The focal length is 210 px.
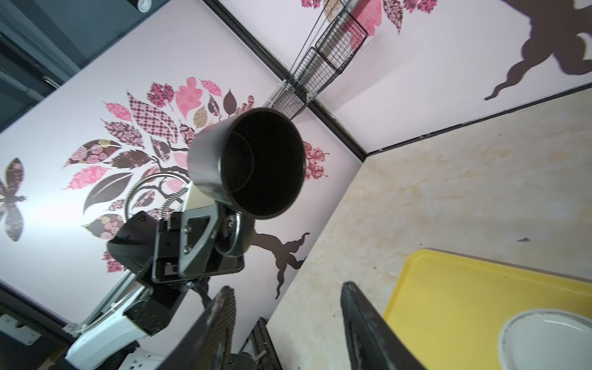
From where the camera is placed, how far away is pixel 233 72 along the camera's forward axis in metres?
0.802

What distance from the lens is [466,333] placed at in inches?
10.89

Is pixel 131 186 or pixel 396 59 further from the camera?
pixel 131 186

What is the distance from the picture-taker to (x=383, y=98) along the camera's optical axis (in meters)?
0.680

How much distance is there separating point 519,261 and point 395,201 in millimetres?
281

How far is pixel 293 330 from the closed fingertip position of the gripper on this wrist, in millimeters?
570

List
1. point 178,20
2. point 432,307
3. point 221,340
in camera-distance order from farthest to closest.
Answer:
point 178,20 > point 432,307 > point 221,340

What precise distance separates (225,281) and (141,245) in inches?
20.02

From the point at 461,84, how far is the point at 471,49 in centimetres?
7.6

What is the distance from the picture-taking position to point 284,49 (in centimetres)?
77.9

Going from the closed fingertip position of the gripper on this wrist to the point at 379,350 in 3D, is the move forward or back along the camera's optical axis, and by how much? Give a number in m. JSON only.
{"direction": "back", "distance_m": 0.036}

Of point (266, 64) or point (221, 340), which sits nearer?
point (221, 340)

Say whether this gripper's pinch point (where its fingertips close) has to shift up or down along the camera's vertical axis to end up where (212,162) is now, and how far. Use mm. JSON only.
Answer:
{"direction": "up", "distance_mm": 59}

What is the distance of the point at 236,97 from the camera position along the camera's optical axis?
794 millimetres

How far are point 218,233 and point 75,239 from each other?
2.291 feet

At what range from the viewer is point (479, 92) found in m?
0.496

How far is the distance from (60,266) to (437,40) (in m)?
1.134

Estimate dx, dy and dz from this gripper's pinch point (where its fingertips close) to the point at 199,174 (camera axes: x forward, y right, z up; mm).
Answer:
(69, -68, 51)

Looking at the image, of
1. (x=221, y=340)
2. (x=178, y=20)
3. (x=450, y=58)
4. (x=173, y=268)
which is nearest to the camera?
(x=221, y=340)

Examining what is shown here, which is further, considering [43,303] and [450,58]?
[43,303]

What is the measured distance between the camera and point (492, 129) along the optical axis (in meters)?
0.456

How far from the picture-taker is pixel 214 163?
0.142 meters

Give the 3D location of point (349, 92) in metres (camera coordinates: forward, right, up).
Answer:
(0.751, 0.224, 0.284)

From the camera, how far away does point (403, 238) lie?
0.459 m

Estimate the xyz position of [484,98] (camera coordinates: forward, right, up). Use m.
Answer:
(0.500, 0.476, 0.174)

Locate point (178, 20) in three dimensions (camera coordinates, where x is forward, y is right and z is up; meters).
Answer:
(0.758, -0.398, 0.532)

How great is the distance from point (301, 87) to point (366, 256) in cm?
62.8
